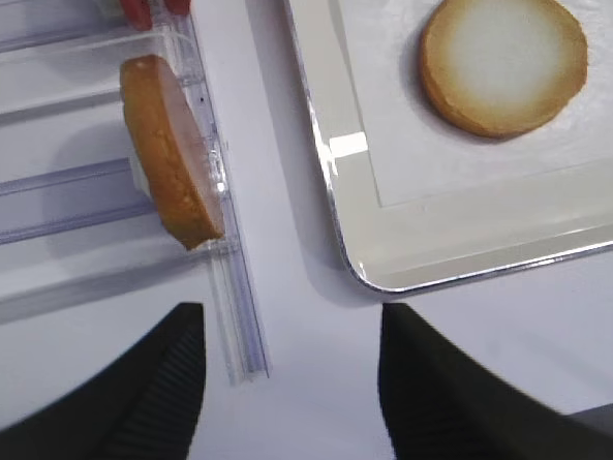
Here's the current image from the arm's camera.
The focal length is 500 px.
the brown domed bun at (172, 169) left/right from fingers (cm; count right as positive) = -4.9
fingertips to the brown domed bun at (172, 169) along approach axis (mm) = 98
